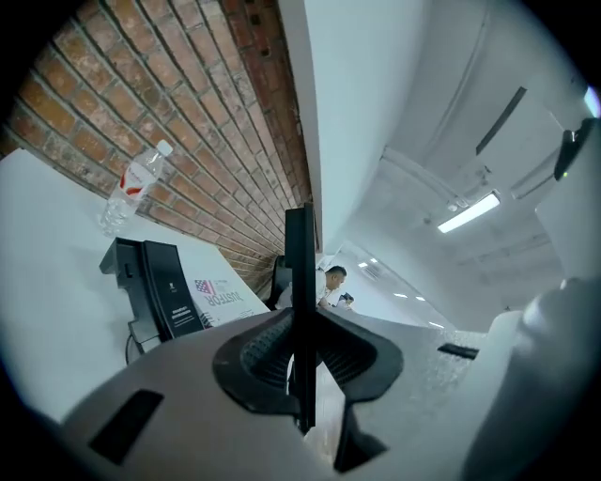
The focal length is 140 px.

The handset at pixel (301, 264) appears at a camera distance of 10 centimeters.
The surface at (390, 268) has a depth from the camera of 288 centimeters.
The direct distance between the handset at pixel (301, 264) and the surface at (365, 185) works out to 245 centimeters.
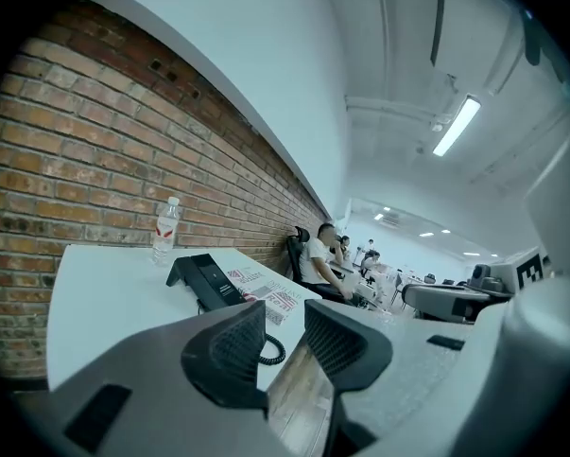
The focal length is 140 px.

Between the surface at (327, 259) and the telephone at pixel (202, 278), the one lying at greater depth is the surface at (327, 259).
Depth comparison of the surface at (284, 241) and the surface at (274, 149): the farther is the surface at (284, 241).
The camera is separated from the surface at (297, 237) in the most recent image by 156 centimeters.
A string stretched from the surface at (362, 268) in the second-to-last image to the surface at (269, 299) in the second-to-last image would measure 528 centimeters.
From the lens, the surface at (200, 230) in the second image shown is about 65 centimeters away.
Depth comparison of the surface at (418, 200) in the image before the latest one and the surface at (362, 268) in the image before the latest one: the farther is the surface at (362, 268) in the image before the latest one.
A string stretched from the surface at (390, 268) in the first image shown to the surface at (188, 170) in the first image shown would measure 356 centimeters.
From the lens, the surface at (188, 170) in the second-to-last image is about 36 centimeters away.
